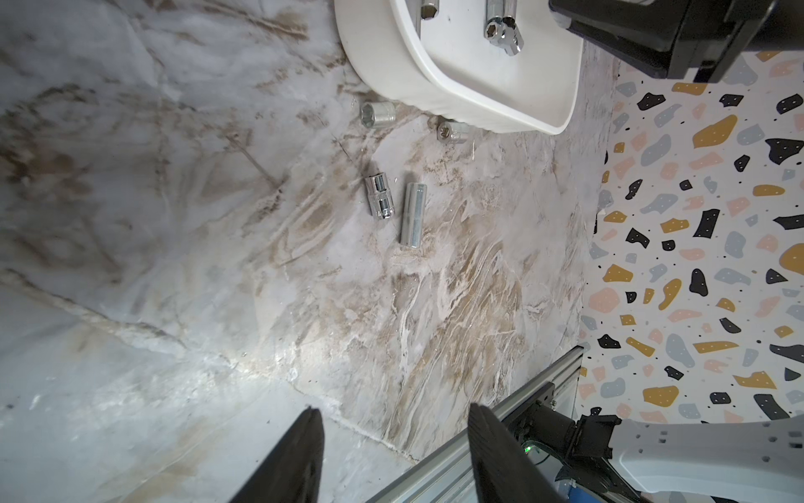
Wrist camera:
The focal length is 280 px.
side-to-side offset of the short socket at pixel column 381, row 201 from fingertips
left: 0.4 inches

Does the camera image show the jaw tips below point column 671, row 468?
no

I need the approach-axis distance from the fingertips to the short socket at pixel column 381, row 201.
5.2 inches

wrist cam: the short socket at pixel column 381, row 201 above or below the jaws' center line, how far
up: 1.3 inches

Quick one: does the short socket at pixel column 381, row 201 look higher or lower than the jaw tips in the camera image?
higher

